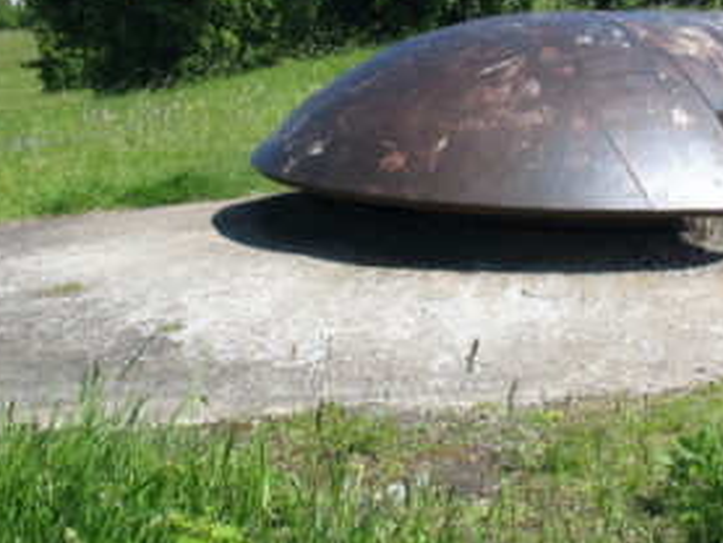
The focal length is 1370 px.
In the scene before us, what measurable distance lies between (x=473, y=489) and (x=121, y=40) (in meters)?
24.2

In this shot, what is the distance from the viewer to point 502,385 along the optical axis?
4519 millimetres

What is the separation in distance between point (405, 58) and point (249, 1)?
20.2 m

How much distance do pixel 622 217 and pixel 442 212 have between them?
30.7 inches

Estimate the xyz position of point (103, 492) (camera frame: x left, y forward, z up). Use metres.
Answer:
(0.53, 2.89, -0.45)

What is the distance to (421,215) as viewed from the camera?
20.5ft

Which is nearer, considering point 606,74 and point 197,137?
point 606,74

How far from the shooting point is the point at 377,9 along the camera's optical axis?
29.7 m

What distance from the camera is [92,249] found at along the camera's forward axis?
6151mm

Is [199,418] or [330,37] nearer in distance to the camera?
[199,418]

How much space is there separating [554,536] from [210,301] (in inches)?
94.7

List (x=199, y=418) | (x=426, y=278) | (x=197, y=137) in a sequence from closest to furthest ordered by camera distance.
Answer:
(x=199, y=418) → (x=426, y=278) → (x=197, y=137)

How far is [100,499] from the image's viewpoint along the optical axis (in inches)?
113

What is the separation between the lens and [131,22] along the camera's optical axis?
26.6m

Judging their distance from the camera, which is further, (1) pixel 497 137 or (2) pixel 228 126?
(2) pixel 228 126

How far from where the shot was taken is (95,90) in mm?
26889

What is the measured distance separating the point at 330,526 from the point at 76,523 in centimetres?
51

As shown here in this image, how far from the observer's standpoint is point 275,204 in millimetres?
6822

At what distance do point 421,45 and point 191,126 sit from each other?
5670mm

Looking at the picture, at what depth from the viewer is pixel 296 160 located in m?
6.13

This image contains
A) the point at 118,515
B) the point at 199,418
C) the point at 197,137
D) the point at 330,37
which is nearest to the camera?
the point at 118,515

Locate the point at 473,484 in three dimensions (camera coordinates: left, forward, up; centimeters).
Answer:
(-30, 370, -58)

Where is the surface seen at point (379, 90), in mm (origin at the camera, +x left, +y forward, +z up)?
(-84, 6164, 818)
